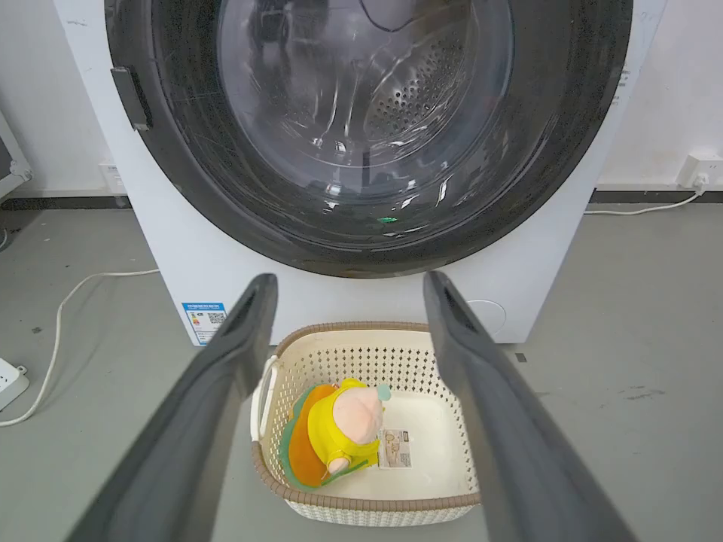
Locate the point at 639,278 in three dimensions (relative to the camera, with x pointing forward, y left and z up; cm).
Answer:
(85.6, -65.4, -1.8)

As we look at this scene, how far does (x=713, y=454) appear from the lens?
547mm

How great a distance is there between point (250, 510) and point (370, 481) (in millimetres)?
169

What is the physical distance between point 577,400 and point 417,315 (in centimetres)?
31.1

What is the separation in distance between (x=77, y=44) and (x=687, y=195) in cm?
145.8

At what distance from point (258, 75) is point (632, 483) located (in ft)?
2.44

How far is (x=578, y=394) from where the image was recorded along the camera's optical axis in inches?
24.90

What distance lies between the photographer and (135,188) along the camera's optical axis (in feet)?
1.51

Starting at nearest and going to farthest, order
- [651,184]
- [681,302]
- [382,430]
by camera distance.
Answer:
[382,430] < [681,302] < [651,184]

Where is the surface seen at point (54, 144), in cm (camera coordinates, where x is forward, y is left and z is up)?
(99.2, 87.2, 35.8)

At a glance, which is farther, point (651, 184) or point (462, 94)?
point (651, 184)

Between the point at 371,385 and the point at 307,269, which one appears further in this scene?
the point at 371,385

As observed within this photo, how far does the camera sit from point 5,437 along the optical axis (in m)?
0.58

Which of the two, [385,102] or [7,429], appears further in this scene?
[7,429]

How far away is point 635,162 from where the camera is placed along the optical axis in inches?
40.31

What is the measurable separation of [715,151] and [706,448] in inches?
35.26

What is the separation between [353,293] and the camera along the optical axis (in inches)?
23.05

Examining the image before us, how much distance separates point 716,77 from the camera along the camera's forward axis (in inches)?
34.23

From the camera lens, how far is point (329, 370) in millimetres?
590

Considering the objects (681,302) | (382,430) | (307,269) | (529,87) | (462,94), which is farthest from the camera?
(681,302)

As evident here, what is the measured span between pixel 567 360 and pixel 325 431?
19.02 inches

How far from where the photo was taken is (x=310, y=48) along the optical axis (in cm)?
39.6

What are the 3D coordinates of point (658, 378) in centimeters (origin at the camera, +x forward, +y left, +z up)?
(65.4, -53.6, -19.5)
